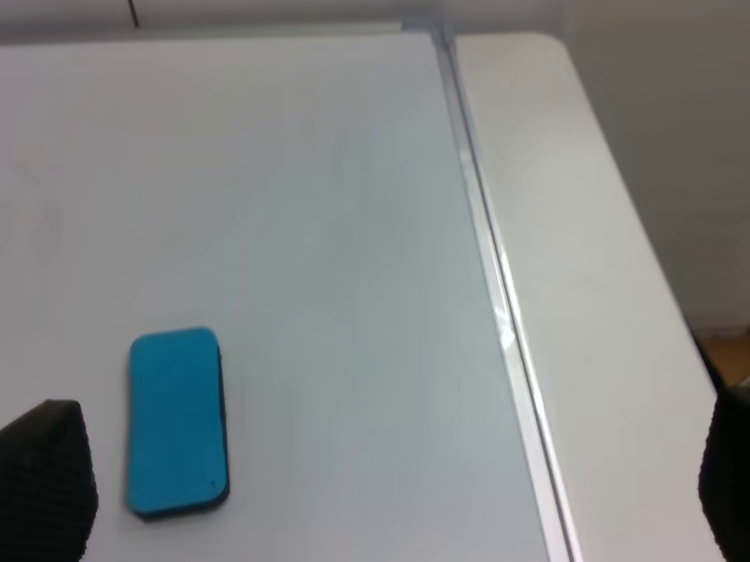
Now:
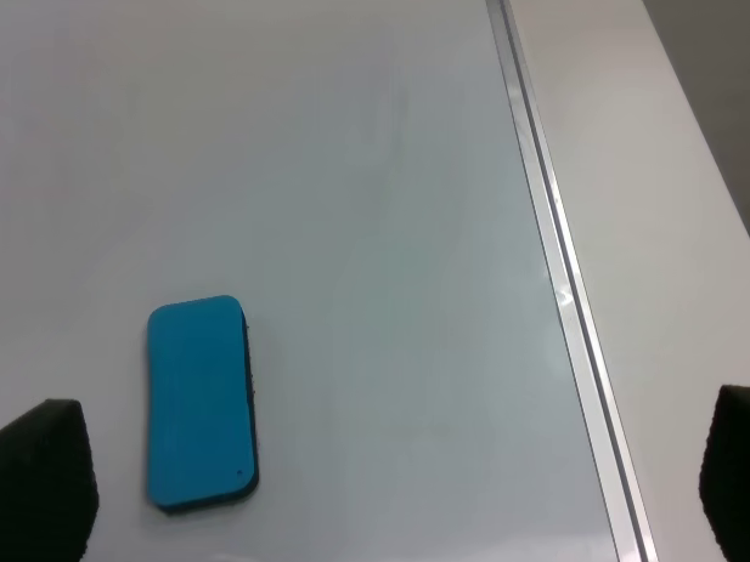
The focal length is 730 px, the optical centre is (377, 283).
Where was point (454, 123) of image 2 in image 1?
[412, 181]
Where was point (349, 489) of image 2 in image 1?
[311, 501]
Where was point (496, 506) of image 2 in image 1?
[442, 517]
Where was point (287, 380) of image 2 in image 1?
[257, 404]
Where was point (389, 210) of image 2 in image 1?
[353, 255]
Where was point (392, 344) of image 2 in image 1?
[352, 373]
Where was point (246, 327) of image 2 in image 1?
[220, 355]
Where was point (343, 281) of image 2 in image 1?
[310, 316]
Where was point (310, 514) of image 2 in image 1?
[275, 522]
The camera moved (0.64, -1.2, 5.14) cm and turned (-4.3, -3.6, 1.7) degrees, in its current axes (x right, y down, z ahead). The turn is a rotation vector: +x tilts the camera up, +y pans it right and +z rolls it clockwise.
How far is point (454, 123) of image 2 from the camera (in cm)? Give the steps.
Match in image 1: (412, 181)
Lens distortion: small
Corrected for the turn = (412, 181) rotated by (4.3, 3.6, -1.7) degrees = (455, 122)
Shift in x = 455 − 454 = 1 px, too small to triangulate
Depth by eye ≈ 50.0 cm
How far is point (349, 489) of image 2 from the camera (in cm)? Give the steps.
Match in image 1: (311, 501)
Lens distortion: small
Corrected for the turn = (311, 501) rotated by (4.3, 3.6, -1.7) degrees = (363, 443)
Shift in y = 443 − 489 = -46 px
Pixels from centre = 443 − 283 = 160 px
Depth = (focal length × move down − pixels from centre × move ahead) ÷ shift = (730 × (-1.2) − 160 × 5.14) ÷ (-46) = (-876 − 822.4) ÷ (-46) = -1698.4 ÷ (-46) = 36.9 cm
